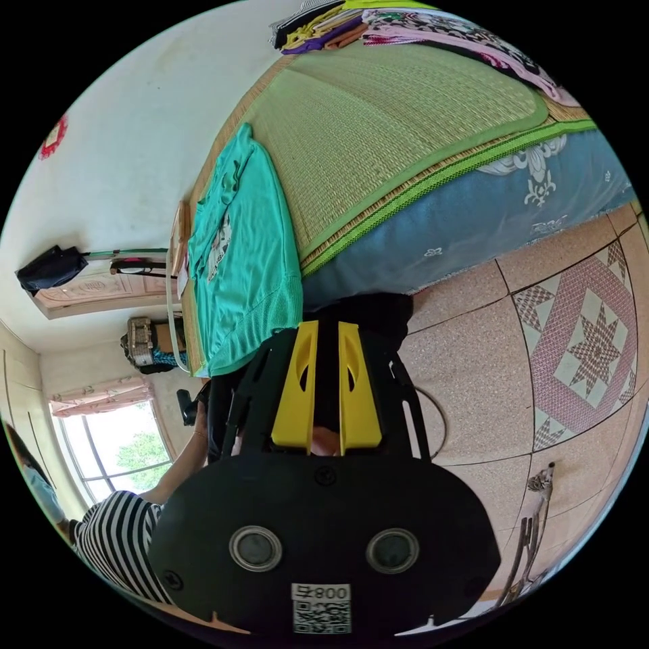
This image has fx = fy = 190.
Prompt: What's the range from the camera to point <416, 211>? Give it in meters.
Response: 0.159

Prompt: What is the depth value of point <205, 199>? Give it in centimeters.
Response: 62.1

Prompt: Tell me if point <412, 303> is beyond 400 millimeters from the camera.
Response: Yes

